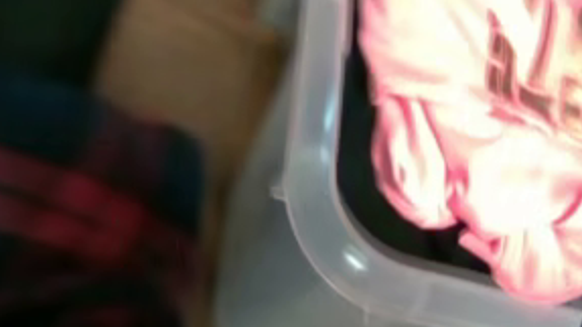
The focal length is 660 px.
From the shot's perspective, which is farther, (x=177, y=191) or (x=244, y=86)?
(x=244, y=86)

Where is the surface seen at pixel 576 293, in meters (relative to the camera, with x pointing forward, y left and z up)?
(0.255, -0.105, -0.048)

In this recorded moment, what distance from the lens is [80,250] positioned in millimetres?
213

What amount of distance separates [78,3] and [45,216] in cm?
12.0

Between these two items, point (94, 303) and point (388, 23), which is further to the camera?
point (388, 23)

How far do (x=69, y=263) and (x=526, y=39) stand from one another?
211mm

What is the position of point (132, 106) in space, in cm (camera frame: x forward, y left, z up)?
(30.4, 7.5, 2.7)

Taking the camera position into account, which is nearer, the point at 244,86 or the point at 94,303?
the point at 94,303

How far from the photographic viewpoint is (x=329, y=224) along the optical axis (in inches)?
6.11

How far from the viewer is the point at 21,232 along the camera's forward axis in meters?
0.21

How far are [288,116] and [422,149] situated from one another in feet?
0.36

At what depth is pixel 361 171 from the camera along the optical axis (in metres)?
0.27

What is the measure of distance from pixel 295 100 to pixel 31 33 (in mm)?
152

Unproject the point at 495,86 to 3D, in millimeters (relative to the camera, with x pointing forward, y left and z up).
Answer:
(282, -86, 33)

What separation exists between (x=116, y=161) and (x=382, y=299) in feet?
0.38

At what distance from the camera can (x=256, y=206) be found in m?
0.25

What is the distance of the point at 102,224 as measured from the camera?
21.9 centimetres

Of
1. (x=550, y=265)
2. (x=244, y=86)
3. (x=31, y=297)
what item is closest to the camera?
(x=31, y=297)

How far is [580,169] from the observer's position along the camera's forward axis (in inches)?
11.04

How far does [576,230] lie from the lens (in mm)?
269

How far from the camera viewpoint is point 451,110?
27.2 centimetres

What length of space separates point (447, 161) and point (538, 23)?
83 mm

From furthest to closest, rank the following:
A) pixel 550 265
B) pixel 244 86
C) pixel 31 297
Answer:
pixel 244 86 → pixel 550 265 → pixel 31 297
